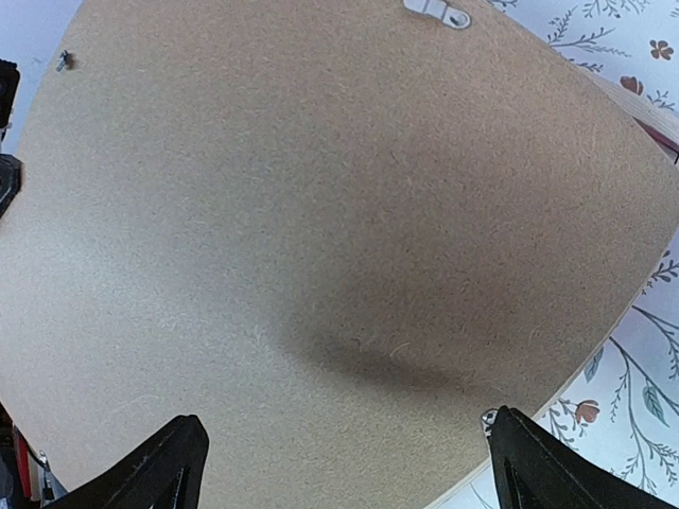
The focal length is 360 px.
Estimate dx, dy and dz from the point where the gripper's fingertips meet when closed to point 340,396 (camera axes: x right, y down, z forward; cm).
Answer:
(-0.2, 0.0, 3.1)

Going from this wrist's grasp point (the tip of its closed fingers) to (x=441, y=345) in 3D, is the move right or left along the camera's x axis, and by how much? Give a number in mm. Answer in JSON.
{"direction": "right", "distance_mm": 32}

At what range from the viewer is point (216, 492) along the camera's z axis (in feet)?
0.470

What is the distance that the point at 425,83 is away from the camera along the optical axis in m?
0.107

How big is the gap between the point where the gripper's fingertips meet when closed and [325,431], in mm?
38

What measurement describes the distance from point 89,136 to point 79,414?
0.159 meters

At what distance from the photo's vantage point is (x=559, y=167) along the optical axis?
10.1 cm

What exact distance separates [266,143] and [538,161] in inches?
3.62

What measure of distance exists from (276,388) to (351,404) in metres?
0.029

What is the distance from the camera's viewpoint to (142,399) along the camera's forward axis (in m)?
0.146

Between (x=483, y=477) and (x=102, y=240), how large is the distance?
214mm

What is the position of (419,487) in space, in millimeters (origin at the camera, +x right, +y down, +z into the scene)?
(31, 94, 122)

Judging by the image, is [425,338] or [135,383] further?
[135,383]

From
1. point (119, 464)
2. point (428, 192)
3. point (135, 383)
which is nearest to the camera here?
point (119, 464)

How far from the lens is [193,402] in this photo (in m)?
0.139

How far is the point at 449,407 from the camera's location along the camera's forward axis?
11.7cm

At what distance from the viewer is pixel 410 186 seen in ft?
0.369

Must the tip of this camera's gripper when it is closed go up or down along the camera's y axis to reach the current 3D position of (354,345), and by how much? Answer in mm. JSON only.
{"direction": "up", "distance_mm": 20}

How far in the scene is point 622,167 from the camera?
0.314 feet

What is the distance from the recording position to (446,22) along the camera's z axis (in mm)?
104

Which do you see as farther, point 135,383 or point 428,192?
point 135,383

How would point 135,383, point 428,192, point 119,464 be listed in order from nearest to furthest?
point 119,464
point 428,192
point 135,383

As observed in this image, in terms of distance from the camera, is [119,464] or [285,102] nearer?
[119,464]

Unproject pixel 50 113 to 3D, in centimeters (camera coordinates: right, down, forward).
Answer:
(-16.2, -7.7, 14.5)

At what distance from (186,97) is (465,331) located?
136mm

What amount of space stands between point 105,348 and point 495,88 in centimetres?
20.1

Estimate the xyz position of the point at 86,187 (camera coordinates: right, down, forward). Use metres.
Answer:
(-0.123, -0.031, 0.142)
